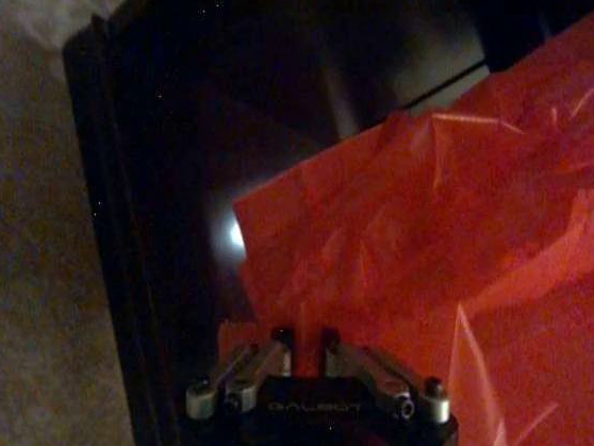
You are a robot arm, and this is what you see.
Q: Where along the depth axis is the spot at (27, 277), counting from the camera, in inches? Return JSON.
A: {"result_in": 14.4}
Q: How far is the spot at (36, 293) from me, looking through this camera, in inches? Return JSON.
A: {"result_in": 14.5}
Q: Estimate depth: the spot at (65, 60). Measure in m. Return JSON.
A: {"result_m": 0.470}
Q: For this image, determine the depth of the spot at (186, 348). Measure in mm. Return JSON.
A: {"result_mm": 451}
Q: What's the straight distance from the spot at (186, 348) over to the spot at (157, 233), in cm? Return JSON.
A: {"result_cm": 12.0}
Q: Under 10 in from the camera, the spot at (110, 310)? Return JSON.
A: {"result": false}
